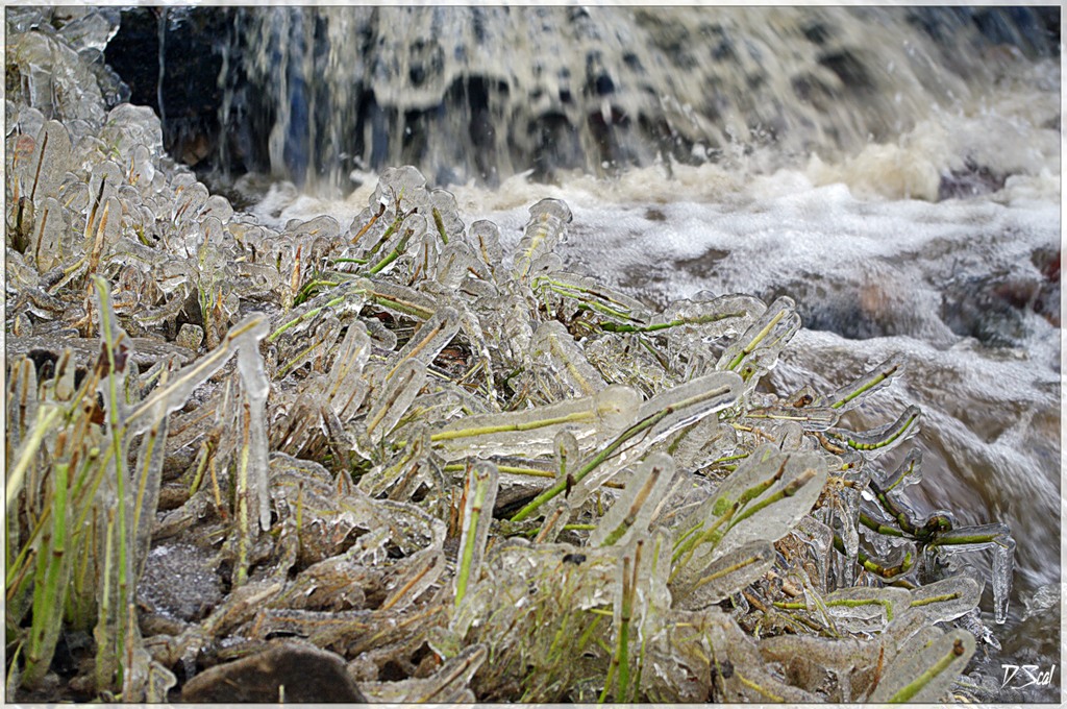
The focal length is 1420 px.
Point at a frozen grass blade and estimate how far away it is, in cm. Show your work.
Pixel: (475, 524)
Opposite edges: (458, 605), (486, 461)
Size in pixels = sqrt((486 - 458)^2 + (605 - 461)^2) = 147 px
Actual size ≈ 7.9 cm
Distance from the camera = focal length * actual size / size in pixels = 1420 * 7.9 / 147 = 76.3 cm
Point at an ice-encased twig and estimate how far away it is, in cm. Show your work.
Pixel: (646, 433)
Opposite edges: (514, 520), (736, 374)
Size in pixels = sqrt((736 - 514)^2 + (520 - 374)^2) = 266 px
Actual size ≈ 15.2 cm
Distance from the camera = focal length * actual size / size in pixels = 1420 * 15.2 / 266 = 81.1 cm
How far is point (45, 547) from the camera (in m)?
0.75
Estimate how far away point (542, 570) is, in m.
0.78
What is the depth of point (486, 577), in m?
0.78
